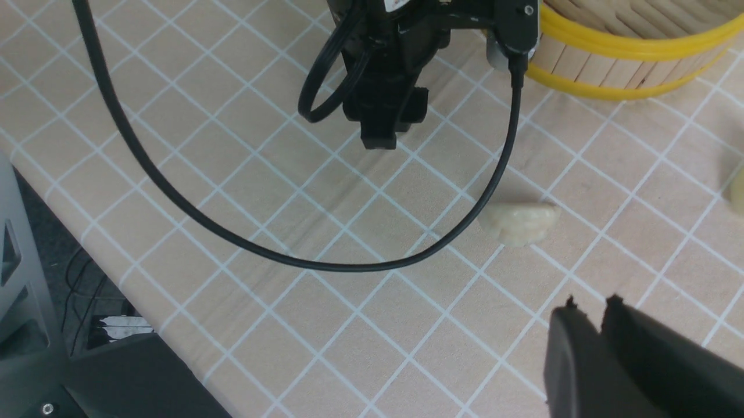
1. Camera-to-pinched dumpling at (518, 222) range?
37.4 centimeters
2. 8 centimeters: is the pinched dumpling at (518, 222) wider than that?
No
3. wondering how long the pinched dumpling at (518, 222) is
5.3 centimeters
